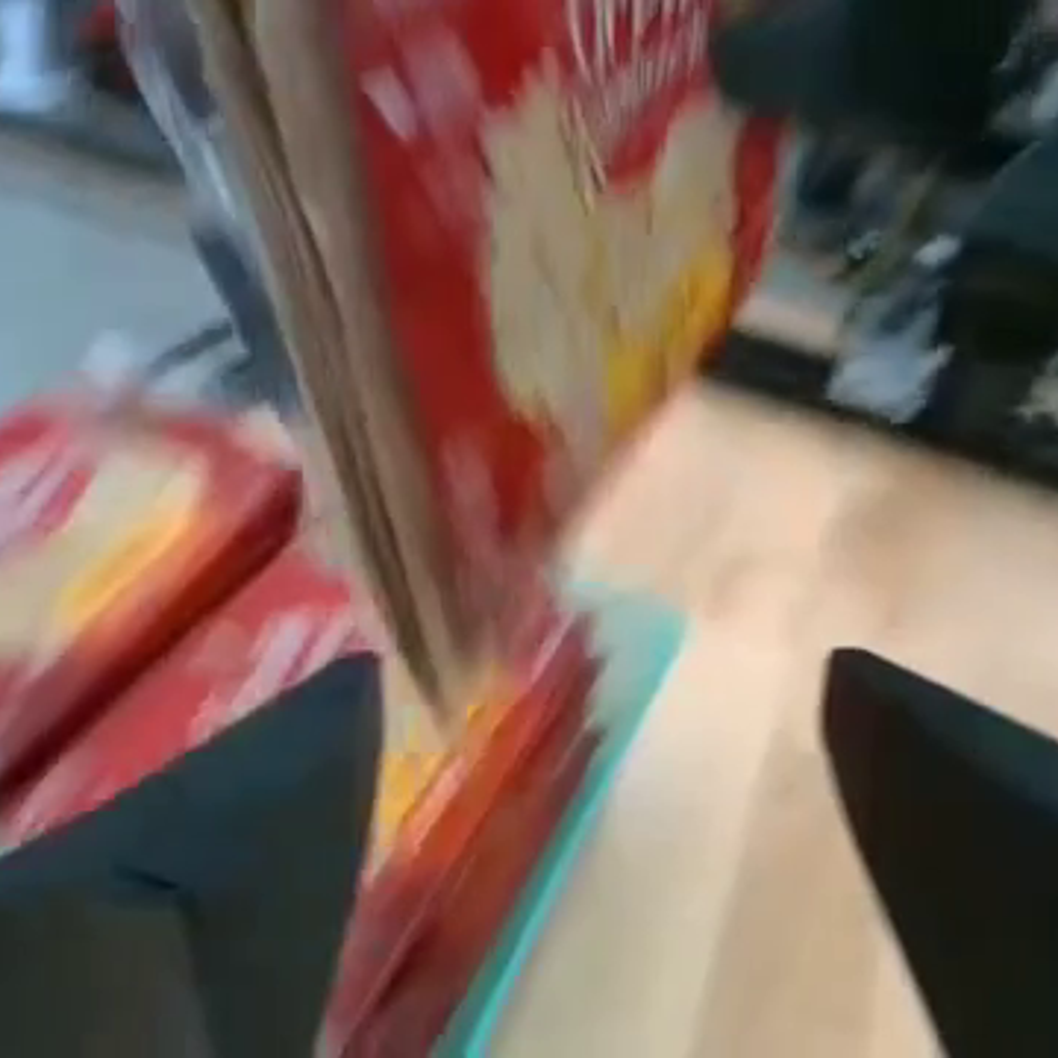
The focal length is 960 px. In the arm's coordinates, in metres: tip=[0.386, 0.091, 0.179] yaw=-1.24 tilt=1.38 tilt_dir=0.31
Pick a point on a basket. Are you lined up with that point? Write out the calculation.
Basket: at (609, 653)
Spot straight below the gripper: below the picture
Error right in the picture ≈ 0.032 m
Error up in the picture ≈ 0.157 m
Picture right, in the arm's axes = (cos(yaw), sin(yaw)) = (cos(-1.24), sin(-1.24)) = (0.325, -0.946)
Picture up, in the arm's axes = (-sin(yaw), cos(yaw)) = (0.946, 0.325)
Move = error right × picture right + error up × picture up = 0.032 × (0.325, -0.946) + 0.157 × (0.946, 0.325) = (0.159, 0.021) m
Target = tip + move = (0.386, 0.091) + (0.159, 0.021) = (0.545, 0.112) m
Length of the move = √(0.159² + 0.021²) = 0.160 m
Lined up (within 0.02 m)? 0.160 ≥ 0.02, so no
